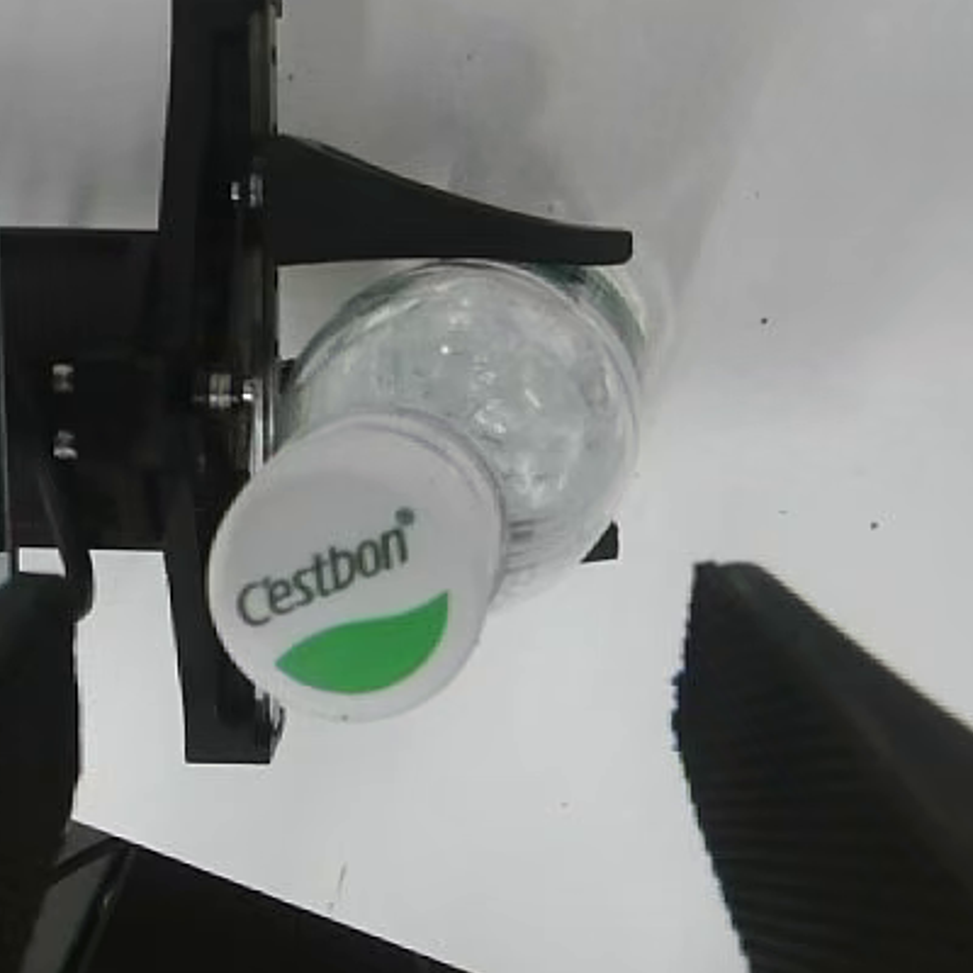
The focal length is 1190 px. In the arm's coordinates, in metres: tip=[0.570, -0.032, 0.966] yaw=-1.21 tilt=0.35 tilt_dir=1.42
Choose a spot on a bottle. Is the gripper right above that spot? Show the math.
Bottle: at (385, 482)
Spot straight below the gripper: (412, 613)
Offset right in the picture ≈ -0.003 m
Offset up in the picture ≈ 0.014 m
Picture right, in the arm's axes = (cos(yaw), sin(yaw)) = (cos(-1.21), sin(-1.21)) = (0.353, -0.936)
Picture up, in the arm's axes = (-sin(yaw), cos(yaw)) = (0.936, 0.353)
Move = offset right * picture right + offset up * picture up = -0.003 * (0.353, -0.936) + 0.014 * (0.936, 0.353) = (0.012, 0.008) m
Goal = tip + move = (0.570, -0.032) + (0.012, 0.008) = (0.582, -0.024) m
Length of the move = sqrt(0.012^2 + 0.008^2) = 0.014 m
Lined up (within 0.02 m)? 0.014 < 0.02, so yes
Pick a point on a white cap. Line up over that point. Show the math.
White cap: at (358, 548)
Spot straight below the gripper: (412, 613)
Offset right in the picture ≈ -0.006 m
Offset up in the picture ≈ 0.007 m
Picture right, in the arm's axes = (cos(yaw), sin(yaw)) = (cos(-1.21), sin(-1.21)) = (0.353, -0.936)
Picture up, in the arm's axes = (-sin(yaw), cos(yaw)) = (0.936, 0.353)
Move = offset right * picture right + offset up * picture up = -0.006 * (0.353, -0.936) + 0.007 * (0.936, 0.353) = (0.004, 0.008) m
Goal = tip + move = (0.570, -0.032) + (0.004, 0.008) = (0.574, -0.024) m
Length of the move = sqrt(0.004^2 + 0.008^2) = 0.009 m
Lined up before the move (within 0.02 m)? 0.009 < 0.02, so yes
